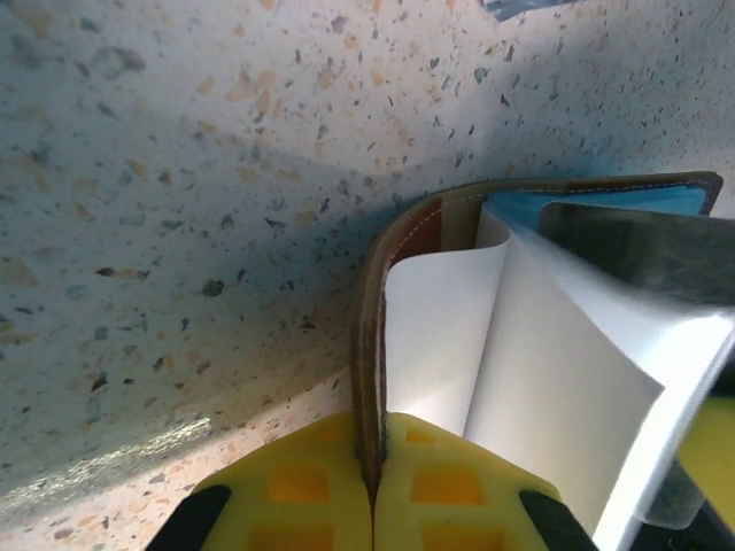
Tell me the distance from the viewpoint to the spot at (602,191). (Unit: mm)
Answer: 121 millimeters.
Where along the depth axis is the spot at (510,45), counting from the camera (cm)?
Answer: 9.8 centimeters.
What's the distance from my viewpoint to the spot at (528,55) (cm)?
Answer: 10.3 centimeters.
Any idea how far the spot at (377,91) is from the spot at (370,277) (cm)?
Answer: 3.4 centimeters.
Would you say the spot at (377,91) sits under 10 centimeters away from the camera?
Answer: Yes.
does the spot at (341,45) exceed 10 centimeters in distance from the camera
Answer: No.
